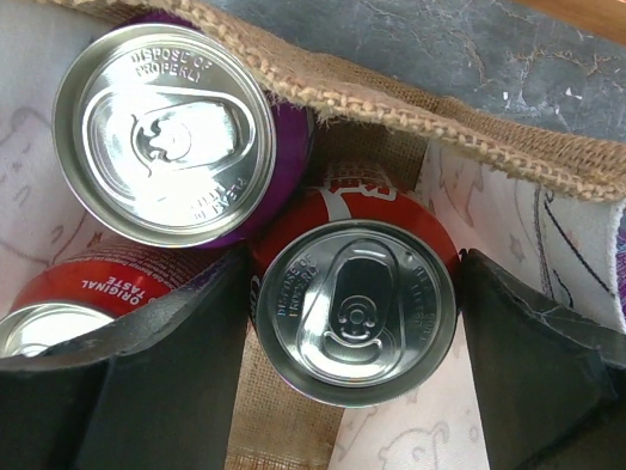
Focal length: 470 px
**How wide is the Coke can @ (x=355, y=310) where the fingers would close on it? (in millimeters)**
Around 60 millimeters, I'd say.

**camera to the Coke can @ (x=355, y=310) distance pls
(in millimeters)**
Maybe 124 millimeters.

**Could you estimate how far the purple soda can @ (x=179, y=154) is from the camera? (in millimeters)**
The camera is 113 millimeters from the purple soda can @ (x=179, y=154).

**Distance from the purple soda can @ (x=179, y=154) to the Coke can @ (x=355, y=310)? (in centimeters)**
Around 5.9 centimeters.

